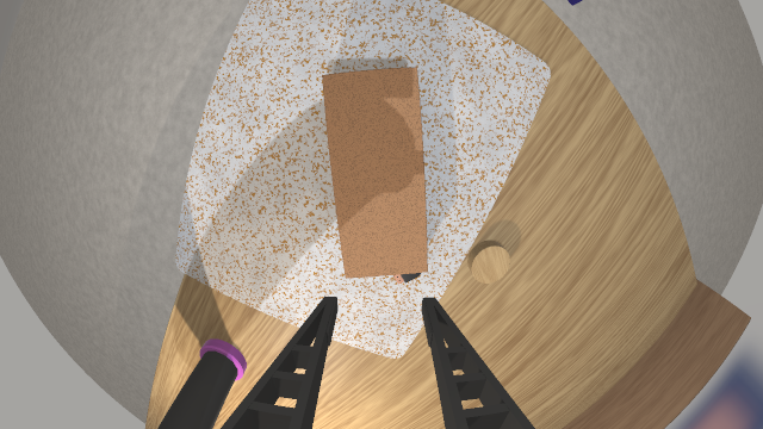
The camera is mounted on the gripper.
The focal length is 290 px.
Q1. Please state the horizontal and vertical adjustment that aligns the gripper's axis with the box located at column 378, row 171. A rough figure will do. Tell me briefly.
A1. Shift 0 cm to the left and 2 cm up.

Q2. The cylinder, left or right of the fingertips, and how much? A rough figure will do. Tell me briefly.
A2. 14 cm to the right, more or less.

Q3. Check whether the plug sits less than 50 cm away from the jaw tips.
A3. yes

